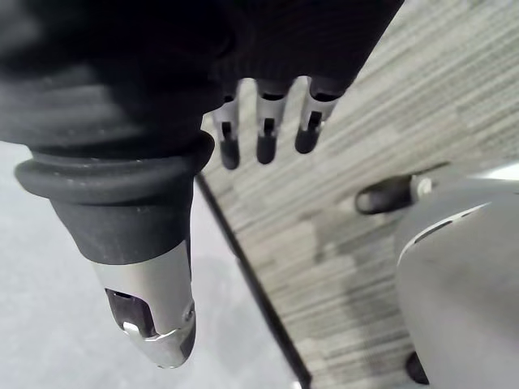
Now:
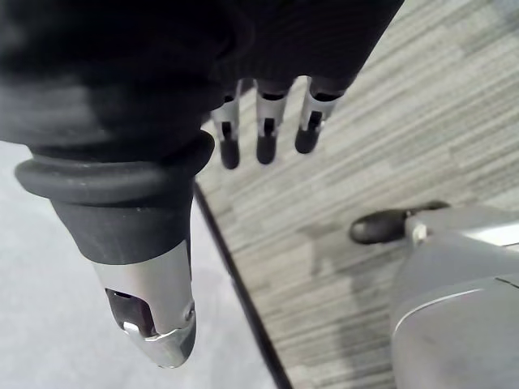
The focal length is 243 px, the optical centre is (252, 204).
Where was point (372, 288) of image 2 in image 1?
[379, 259]
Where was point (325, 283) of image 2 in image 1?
[331, 255]
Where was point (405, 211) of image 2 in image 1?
[410, 176]
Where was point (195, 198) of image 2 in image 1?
[194, 181]
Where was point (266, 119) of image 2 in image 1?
on the gripper
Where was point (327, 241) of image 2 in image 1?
[331, 213]
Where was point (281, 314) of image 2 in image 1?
[288, 290]
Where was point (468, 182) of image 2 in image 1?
[477, 142]
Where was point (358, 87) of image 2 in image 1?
hidden
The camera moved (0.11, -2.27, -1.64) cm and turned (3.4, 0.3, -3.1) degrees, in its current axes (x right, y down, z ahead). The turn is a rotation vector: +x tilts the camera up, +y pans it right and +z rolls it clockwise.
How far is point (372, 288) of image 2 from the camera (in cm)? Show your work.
Match in image 1: (379, 259)
Lens distortion: small
Without the rotation = (379, 259) rotated by (-3.4, -0.3, 3.1) degrees = (376, 281)
Shift in y = 281 - 288 = -7 px, too small to triangulate
Depth ≈ 52.5 cm
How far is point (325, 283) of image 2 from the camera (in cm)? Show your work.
Match in image 1: (331, 255)
Lens distortion: small
Without the rotation = (331, 255) rotated by (-3.4, -0.3, 3.1) degrees = (327, 274)
Shift in y = 274 - 283 = -9 px, too small to triangulate
Depth ≈ 56.6 cm
